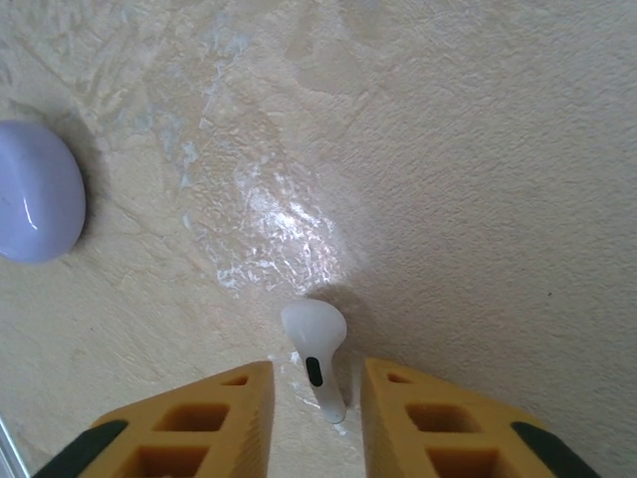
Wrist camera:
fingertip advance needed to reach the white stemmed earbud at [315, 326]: 5 mm.
